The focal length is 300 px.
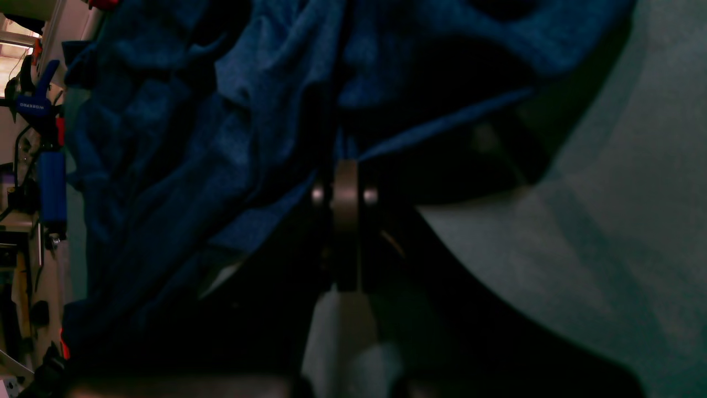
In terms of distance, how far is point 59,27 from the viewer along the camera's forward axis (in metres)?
0.506

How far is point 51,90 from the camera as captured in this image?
511 mm

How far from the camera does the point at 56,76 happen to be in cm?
50.2

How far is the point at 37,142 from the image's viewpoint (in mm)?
529

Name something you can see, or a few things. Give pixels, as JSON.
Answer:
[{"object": "t-shirt", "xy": [221, 126]}]

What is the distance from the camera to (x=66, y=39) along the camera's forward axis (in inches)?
18.64
